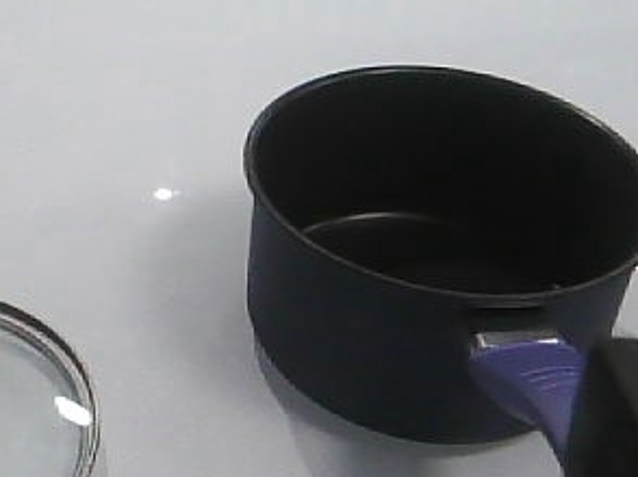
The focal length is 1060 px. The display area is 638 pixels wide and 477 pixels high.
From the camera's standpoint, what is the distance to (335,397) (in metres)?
0.434

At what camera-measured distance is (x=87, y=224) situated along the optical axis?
527 mm

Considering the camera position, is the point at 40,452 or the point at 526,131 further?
the point at 526,131

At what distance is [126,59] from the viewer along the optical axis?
660 mm

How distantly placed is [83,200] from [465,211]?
0.194m

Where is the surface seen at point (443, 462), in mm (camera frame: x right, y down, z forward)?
(49, 88, 429)

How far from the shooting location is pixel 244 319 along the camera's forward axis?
483mm

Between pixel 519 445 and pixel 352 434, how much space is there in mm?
67

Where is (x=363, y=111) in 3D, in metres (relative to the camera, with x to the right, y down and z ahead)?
(0.022, -0.061, 0.511)

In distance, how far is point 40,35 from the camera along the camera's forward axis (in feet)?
2.210

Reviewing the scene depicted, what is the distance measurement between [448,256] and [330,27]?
0.250 metres

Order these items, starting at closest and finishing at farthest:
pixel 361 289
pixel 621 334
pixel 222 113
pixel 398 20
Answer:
pixel 361 289, pixel 621 334, pixel 222 113, pixel 398 20

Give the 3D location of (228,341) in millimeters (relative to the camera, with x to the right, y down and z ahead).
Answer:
(-40, 45, 471)

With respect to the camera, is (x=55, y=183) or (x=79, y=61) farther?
(x=79, y=61)

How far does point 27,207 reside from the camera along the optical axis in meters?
0.534

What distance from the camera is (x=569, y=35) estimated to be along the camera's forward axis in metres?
0.738

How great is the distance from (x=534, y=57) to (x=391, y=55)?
97 mm

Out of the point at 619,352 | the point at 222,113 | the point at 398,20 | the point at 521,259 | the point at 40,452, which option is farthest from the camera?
the point at 398,20

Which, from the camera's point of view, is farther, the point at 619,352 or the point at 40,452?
the point at 40,452

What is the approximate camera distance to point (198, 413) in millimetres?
438

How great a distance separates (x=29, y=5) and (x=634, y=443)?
0.673 metres

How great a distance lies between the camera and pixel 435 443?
433 mm

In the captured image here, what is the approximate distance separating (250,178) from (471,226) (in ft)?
0.525
